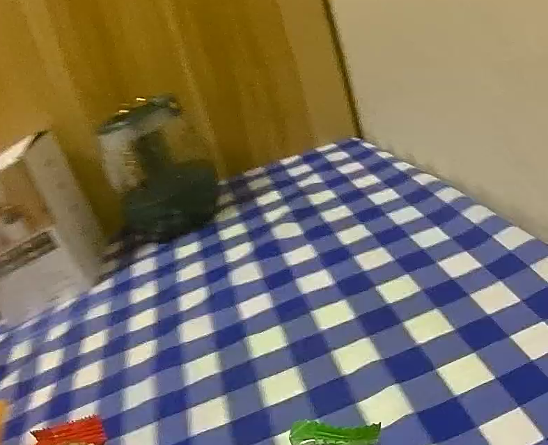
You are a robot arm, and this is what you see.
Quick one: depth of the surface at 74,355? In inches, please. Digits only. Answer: 18.6
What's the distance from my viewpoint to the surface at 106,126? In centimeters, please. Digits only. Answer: 58.8
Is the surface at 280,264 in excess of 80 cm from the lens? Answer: Nope.
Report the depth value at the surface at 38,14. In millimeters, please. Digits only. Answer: 601
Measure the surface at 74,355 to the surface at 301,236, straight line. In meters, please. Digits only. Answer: 0.255
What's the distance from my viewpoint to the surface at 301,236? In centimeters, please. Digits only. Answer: 52.6
